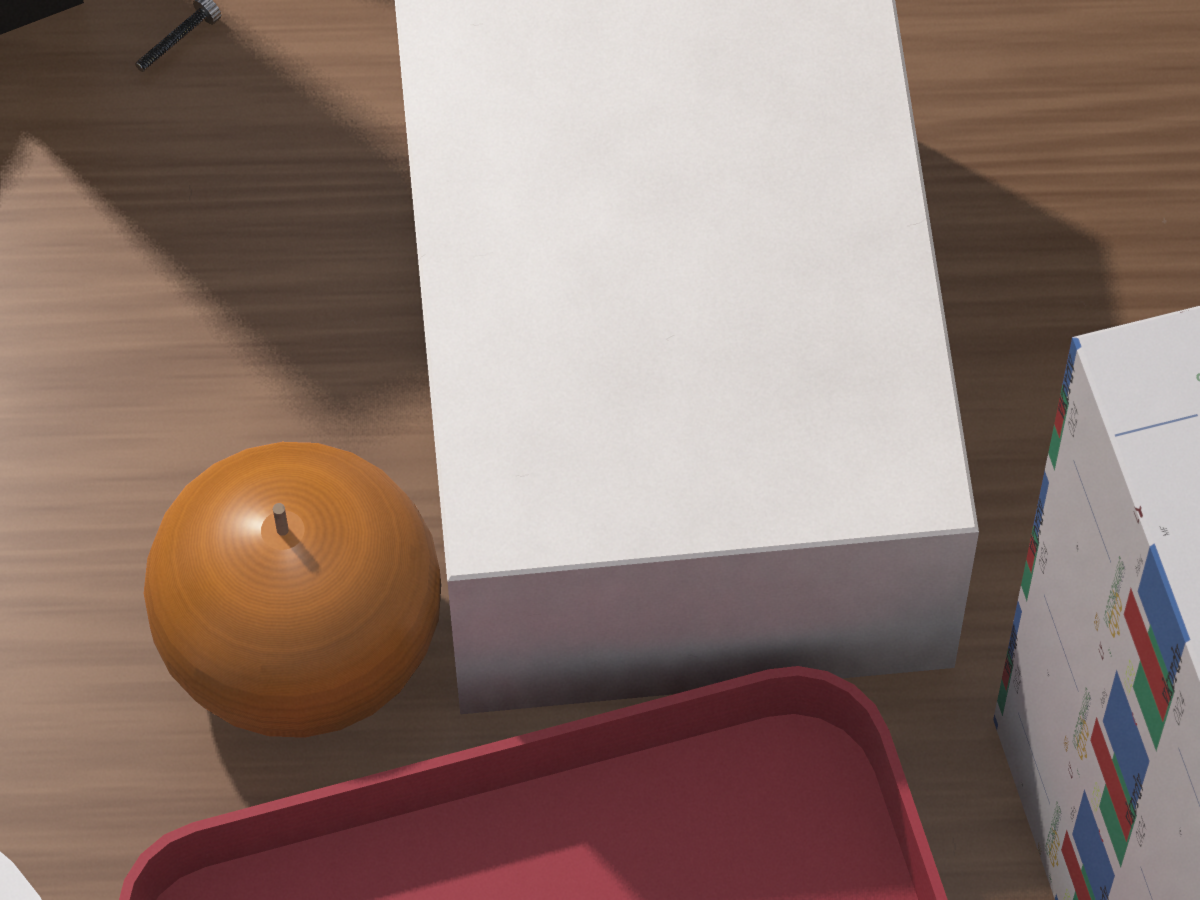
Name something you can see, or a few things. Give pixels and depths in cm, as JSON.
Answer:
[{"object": "box", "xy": [681, 345], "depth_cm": 82.8}]

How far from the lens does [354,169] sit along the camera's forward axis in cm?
92.8

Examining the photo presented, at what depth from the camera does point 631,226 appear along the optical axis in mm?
840

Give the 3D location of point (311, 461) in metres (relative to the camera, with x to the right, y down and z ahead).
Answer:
(-0.060, 0.002, 0.835)

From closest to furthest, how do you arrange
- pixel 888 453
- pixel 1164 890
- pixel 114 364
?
pixel 1164 890 < pixel 888 453 < pixel 114 364

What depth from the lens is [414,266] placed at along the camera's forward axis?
3.007ft

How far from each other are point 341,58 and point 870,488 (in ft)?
0.657

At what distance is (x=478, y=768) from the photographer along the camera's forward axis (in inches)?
33.16

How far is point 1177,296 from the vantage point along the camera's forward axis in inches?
35.89

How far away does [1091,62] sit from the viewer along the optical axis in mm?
940

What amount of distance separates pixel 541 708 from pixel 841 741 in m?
0.065

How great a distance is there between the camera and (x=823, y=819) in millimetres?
852

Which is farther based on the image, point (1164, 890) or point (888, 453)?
point (888, 453)

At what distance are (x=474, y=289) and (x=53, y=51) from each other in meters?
0.162

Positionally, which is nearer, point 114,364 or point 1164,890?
point 1164,890

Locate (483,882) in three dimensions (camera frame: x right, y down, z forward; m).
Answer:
(-0.025, 0.091, 0.846)

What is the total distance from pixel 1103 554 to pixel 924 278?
12.4cm

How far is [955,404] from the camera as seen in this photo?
2.694 feet
